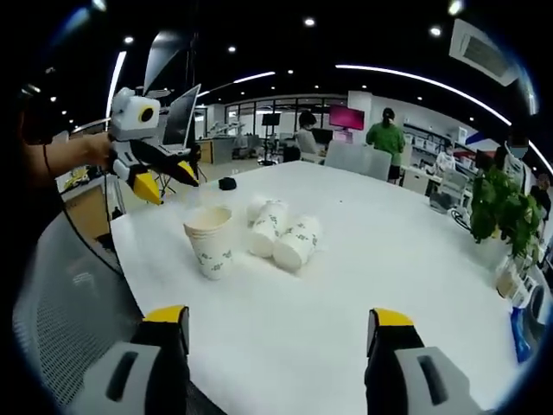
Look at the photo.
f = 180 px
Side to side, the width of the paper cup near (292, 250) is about 5 centimetres.
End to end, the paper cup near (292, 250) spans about 10 centimetres.
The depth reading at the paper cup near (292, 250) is 27 centimetres.
